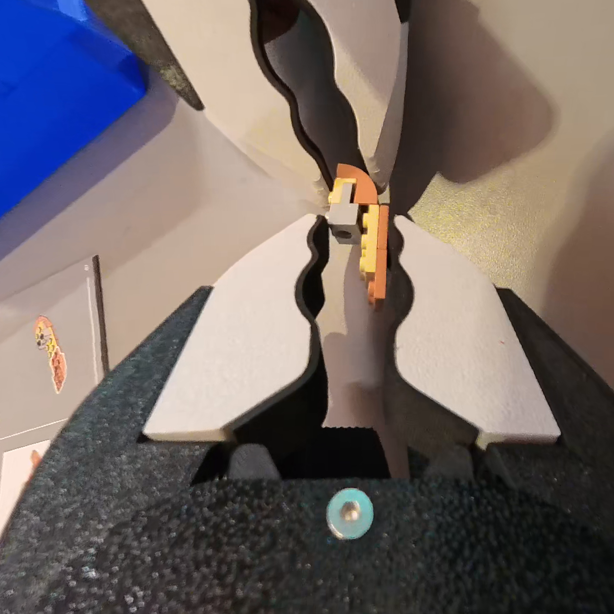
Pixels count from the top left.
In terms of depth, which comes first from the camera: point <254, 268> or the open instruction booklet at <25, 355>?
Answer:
point <254, 268>
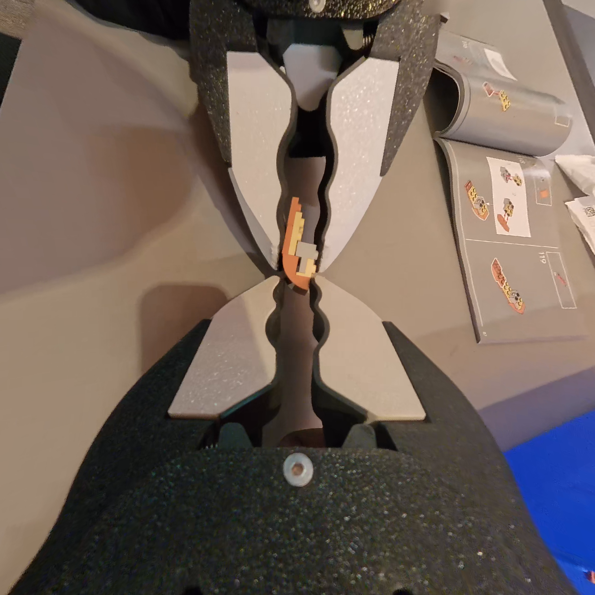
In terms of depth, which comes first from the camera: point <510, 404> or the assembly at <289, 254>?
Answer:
assembly at <289, 254>
